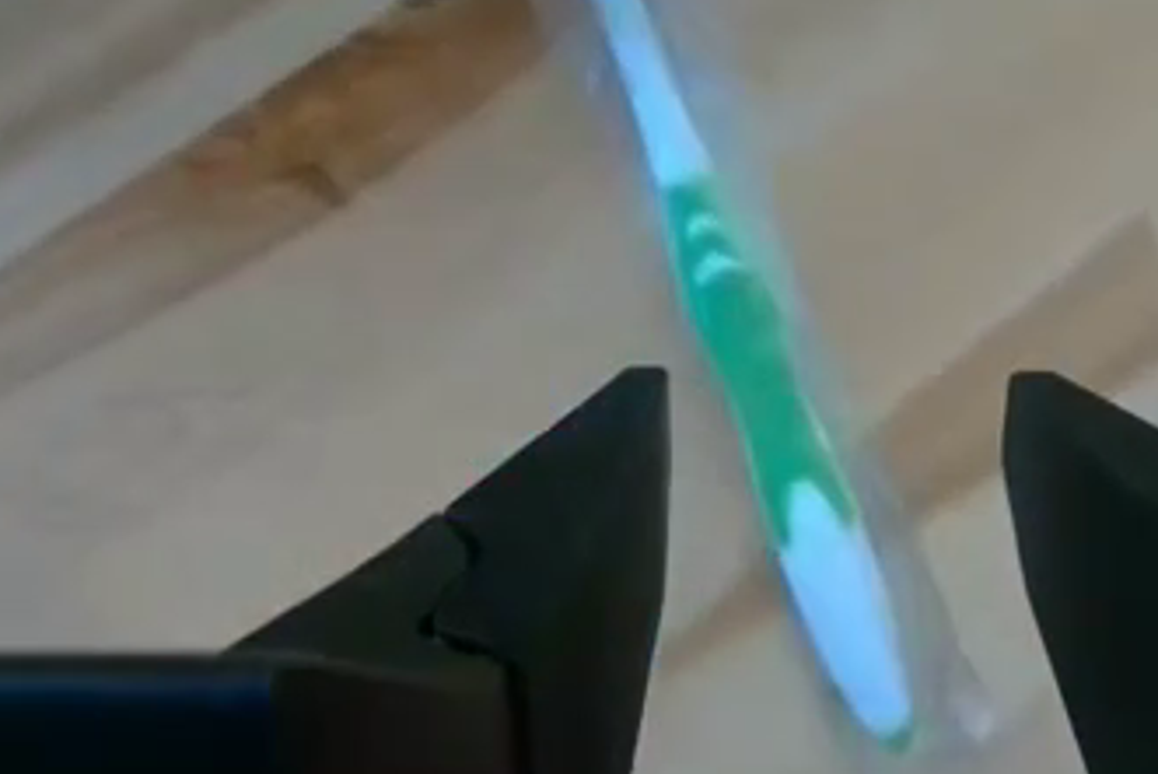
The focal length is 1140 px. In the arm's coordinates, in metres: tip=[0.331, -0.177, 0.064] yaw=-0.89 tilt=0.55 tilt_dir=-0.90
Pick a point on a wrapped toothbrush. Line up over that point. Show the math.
Wrapped toothbrush: pixel (687, 239)
Spot straight below the gripper: (606, 266)
Offset right in the picture ≈ 0.011 m
Offset up in the picture ≈ 0.003 m
Picture right, in the arm's axes = (cos(yaw), sin(yaw)) = (cos(-0.89), sin(-0.89)) = (0.629, -0.777)
Picture up, in the arm's axes = (-sin(yaw), cos(yaw)) = (0.777, 0.629)
Move = offset right × picture right + offset up × picture up = 0.011 × (0.629, -0.777) + 0.003 × (0.777, 0.629) = (0.009, -0.007) m
Goal = tip + move = (0.331, -0.177) + (0.009, -0.007) = (0.340, -0.184) m
Length of the move = √(0.009² + (-0.007)²) = 0.011 m
Lined up already (within 0.02 m)? 0.011 < 0.02, so yes
